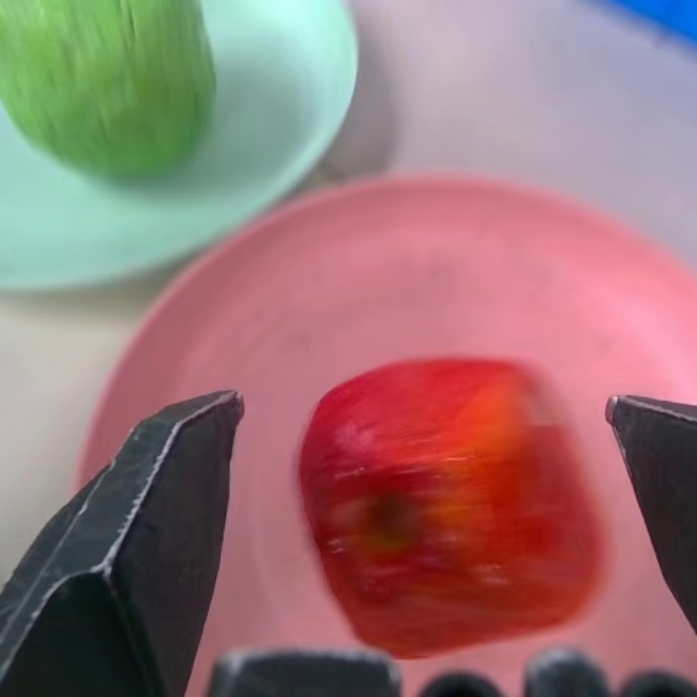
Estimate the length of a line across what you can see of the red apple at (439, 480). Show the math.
Actual size ≈ 5.5 cm
Endpoints: (400, 363), (493, 640)
Size in the image = sqrt((493 - 400)^2 + (640 - 363)^2) = 292 px
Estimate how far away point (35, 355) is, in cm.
17.4
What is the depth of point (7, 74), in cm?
16.1
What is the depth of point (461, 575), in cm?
9.7
